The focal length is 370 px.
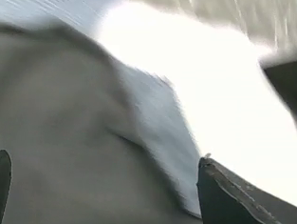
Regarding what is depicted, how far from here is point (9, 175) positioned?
0.148 metres

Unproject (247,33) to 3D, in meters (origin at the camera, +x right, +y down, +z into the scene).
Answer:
(0.160, -0.129, 0.624)

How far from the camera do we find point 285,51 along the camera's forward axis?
0.655m

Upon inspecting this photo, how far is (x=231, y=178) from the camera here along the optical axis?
120mm

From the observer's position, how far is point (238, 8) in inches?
24.93

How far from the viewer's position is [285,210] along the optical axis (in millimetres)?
95

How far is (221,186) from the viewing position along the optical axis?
11.8cm

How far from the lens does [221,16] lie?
1.995ft

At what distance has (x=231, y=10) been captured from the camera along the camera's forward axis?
623 mm

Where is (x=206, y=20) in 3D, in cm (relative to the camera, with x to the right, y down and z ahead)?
(8.9, -14.1, 58.8)

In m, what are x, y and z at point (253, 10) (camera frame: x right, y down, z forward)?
(0.178, -0.171, 0.649)

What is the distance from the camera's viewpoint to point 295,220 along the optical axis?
8.8cm
